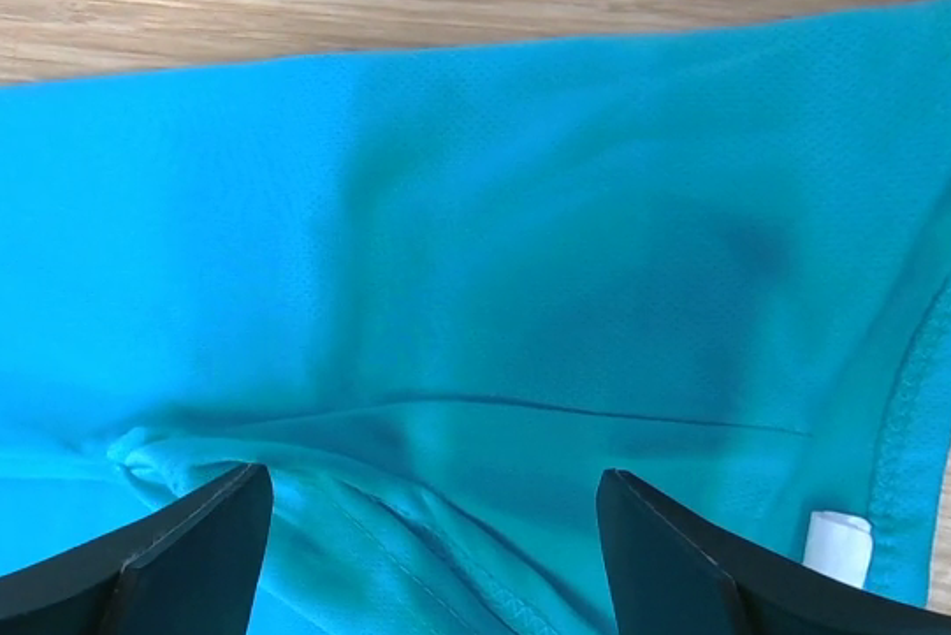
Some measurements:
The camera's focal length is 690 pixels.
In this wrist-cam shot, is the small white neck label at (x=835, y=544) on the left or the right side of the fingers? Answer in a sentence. Horizontally, the small white neck label at (x=835, y=544) is offset from the gripper to the right.
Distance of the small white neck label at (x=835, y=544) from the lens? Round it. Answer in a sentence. The distance from the camera to the small white neck label at (x=835, y=544) is 15 centimetres.
